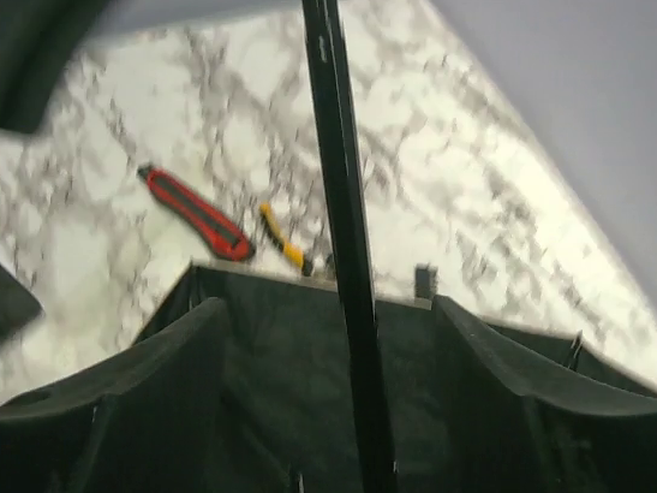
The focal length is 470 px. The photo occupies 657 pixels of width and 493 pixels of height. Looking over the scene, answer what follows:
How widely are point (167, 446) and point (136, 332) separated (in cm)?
40.3

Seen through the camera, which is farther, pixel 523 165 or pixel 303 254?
pixel 523 165

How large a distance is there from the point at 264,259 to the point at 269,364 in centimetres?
11.4

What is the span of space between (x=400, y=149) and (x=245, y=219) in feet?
0.702

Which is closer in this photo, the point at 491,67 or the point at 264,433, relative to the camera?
the point at 264,433

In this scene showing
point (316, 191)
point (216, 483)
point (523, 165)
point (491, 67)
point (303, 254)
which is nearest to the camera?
point (216, 483)

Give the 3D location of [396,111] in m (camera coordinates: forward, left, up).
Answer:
(0.617, -0.090, 0.178)

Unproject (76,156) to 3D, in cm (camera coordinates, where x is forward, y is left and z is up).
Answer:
(54.0, 28.3, 10.1)

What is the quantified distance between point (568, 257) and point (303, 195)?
0.327 metres

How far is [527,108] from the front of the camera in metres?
0.629

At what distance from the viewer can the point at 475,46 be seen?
67.6 centimetres

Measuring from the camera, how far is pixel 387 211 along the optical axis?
0.553 meters

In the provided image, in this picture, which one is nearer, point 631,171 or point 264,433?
point 264,433

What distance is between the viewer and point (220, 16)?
66.9cm

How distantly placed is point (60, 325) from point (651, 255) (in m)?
0.644

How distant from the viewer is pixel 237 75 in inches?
24.12

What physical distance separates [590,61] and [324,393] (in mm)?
464

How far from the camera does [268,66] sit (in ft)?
2.048

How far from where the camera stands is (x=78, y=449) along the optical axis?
67 mm

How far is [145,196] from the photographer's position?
0.528m

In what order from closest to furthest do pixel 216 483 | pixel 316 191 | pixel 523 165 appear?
pixel 216 483, pixel 316 191, pixel 523 165

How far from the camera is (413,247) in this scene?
537mm

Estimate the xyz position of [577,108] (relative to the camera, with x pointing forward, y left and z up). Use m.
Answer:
(0.554, -0.302, 0.167)
